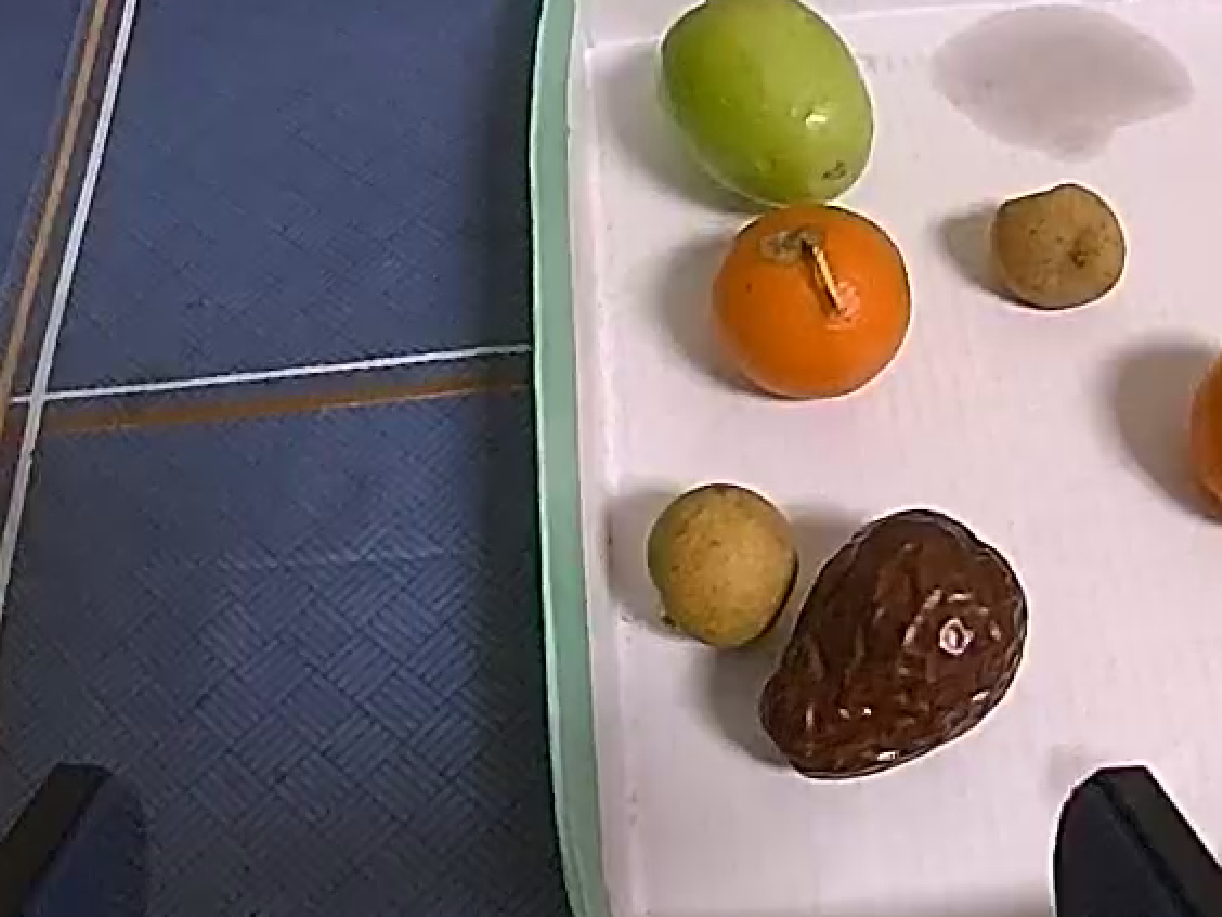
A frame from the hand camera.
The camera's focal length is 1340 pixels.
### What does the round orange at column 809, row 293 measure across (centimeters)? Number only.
3.4

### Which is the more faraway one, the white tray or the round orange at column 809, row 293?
white tray

